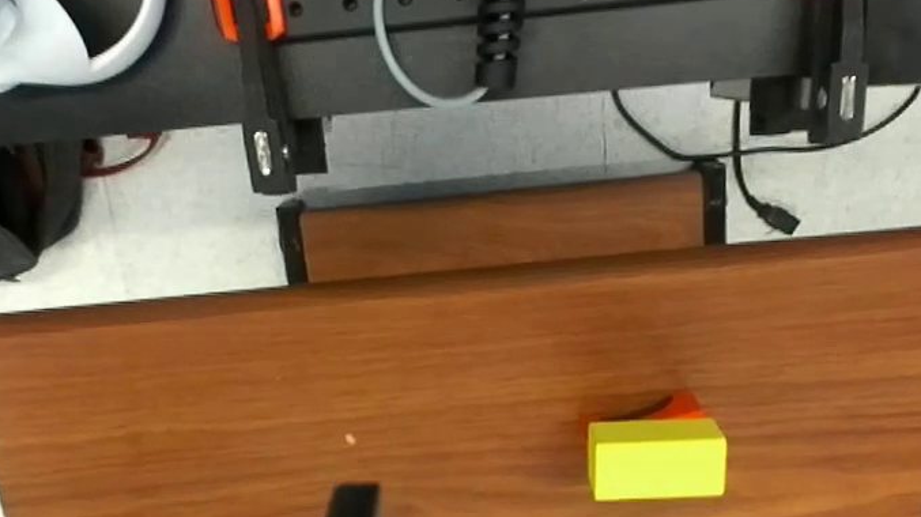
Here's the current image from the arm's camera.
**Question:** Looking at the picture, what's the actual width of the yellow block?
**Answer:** 37 mm

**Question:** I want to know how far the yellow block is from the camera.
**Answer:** 463 mm

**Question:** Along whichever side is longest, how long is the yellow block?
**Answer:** 64 mm

